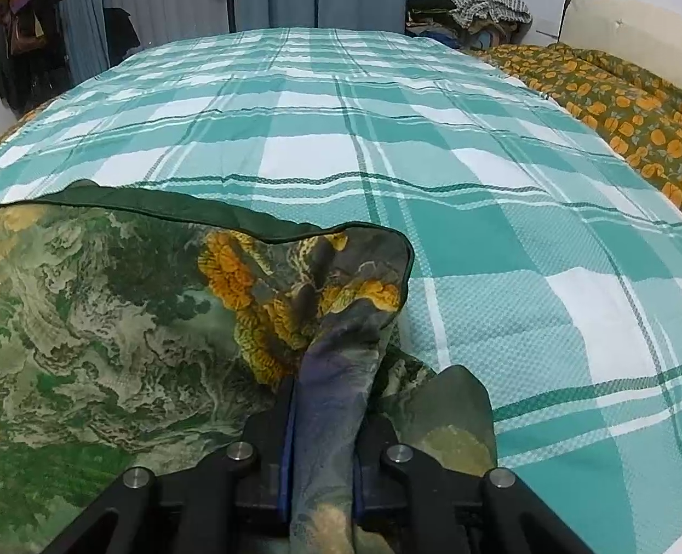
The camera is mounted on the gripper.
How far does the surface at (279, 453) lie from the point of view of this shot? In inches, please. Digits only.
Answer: 2.9
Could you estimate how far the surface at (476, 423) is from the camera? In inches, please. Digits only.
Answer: 3.6
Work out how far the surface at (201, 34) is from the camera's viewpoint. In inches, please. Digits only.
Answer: 78.0
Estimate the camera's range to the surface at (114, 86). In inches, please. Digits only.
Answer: 22.2
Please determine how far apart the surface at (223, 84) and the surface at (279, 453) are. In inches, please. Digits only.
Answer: 21.2
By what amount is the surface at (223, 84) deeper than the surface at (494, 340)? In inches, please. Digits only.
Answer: 12.0
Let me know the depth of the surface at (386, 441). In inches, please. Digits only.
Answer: 3.2
